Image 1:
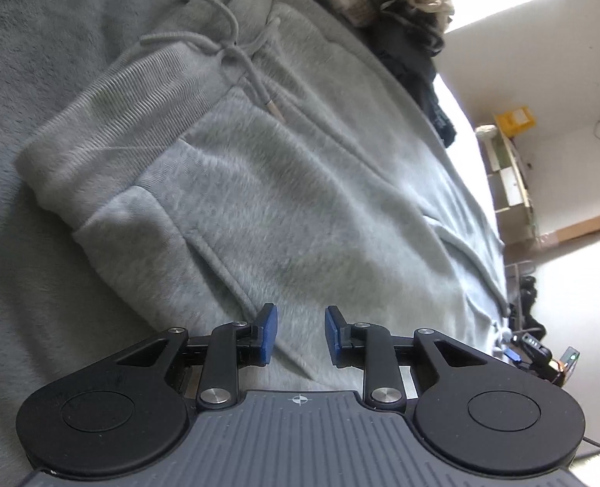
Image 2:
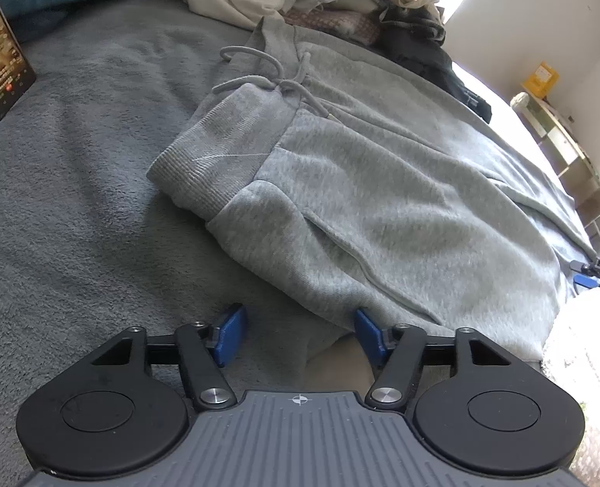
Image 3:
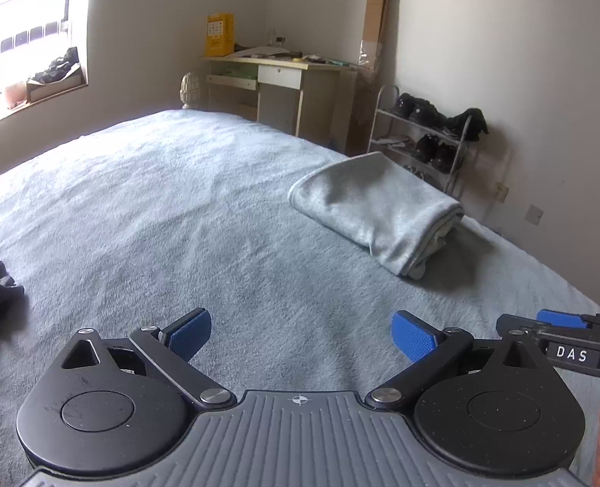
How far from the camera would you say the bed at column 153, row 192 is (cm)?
about 46cm
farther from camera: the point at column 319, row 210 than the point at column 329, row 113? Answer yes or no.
no
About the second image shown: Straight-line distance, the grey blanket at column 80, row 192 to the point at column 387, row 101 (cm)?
about 32cm
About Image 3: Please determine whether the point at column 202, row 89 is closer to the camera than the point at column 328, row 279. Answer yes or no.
no
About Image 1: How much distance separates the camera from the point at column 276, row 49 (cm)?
about 20cm
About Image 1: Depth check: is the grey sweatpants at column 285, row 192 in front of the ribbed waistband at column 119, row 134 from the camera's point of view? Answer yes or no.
no
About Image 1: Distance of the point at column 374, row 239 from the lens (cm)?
about 23cm
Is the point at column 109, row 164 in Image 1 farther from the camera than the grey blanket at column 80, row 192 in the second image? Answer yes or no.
no
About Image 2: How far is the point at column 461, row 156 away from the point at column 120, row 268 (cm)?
about 39cm
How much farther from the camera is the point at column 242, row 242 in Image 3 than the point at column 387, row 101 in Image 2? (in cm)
8cm
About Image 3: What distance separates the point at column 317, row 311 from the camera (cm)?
about 30cm
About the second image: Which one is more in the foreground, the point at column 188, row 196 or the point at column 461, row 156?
the point at column 188, row 196
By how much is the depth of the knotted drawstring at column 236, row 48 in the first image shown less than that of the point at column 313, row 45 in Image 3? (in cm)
125cm
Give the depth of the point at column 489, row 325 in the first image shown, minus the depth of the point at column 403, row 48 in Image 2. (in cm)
10cm
